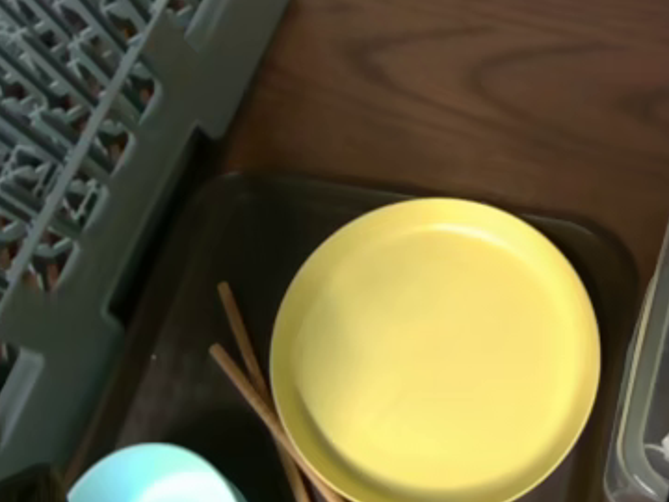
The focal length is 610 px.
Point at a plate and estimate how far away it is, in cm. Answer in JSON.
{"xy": [433, 337], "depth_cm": 35.9}
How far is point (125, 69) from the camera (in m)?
0.362
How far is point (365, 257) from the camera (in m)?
0.380
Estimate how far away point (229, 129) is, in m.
0.455
